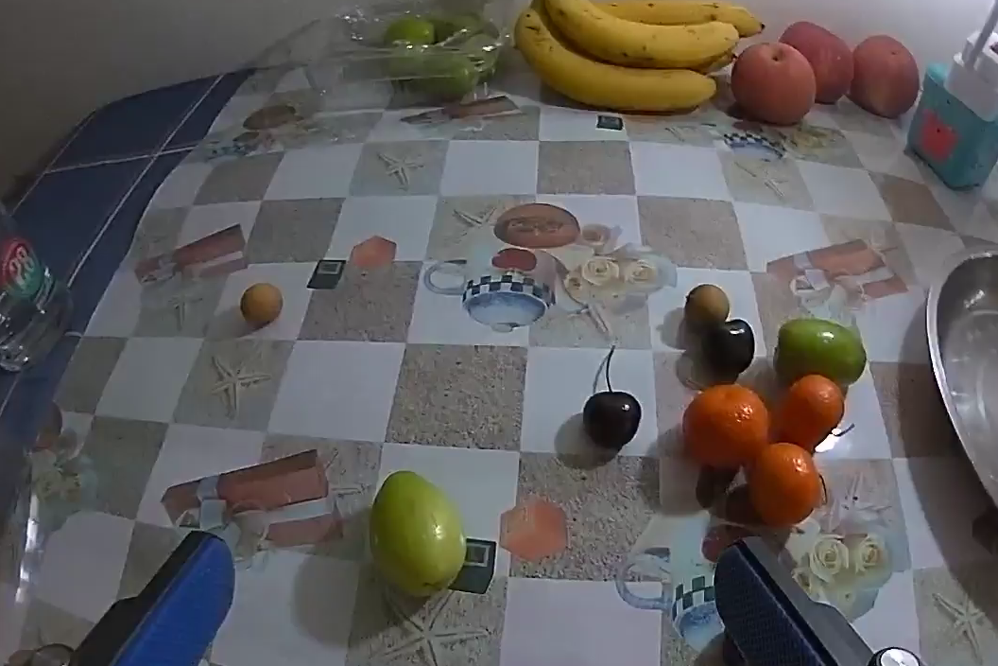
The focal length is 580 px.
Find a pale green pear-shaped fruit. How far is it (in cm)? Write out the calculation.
Pixel: (414, 521)
Endpoints: (372, 507), (461, 566)
Span in the image = sqrt((461 - 372)^2 + (566 - 507)^2) = 107 px
Actual span: about 4.4 cm
Depth = focal length * actual span / span in the image = 580 * 4.4 / 107 = 23.9 cm
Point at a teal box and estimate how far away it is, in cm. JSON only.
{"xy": [944, 142], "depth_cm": 34.1}
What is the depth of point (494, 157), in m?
0.405
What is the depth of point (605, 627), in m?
0.224
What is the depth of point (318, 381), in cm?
31.4
